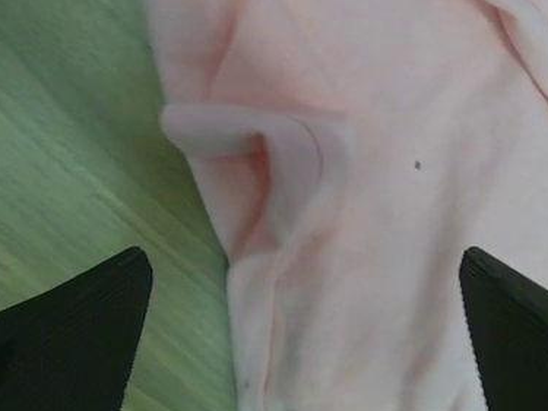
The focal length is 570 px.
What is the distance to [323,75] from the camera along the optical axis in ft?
0.634

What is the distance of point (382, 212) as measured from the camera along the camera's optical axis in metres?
0.208

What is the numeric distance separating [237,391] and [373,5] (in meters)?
0.149

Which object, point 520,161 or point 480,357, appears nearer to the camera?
point 480,357

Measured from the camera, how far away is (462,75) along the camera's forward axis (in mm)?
198

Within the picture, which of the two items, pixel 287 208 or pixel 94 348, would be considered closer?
pixel 94 348

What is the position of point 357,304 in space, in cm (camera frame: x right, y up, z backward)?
(3.2, -3.8, -21.7)

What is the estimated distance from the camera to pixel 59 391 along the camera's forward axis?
0.345 ft

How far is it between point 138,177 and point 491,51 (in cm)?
13.1

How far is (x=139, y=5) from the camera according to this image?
0.600ft

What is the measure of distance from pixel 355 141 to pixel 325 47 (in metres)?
0.034

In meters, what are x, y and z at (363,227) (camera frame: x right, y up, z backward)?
(0.033, -0.008, -0.209)

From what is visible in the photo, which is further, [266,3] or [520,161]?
[520,161]

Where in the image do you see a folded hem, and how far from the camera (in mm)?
[279,141], 198 mm

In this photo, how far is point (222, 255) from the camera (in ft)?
0.679

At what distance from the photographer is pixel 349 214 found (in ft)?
0.680

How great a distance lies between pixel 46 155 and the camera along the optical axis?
0.193m

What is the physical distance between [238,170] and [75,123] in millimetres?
55
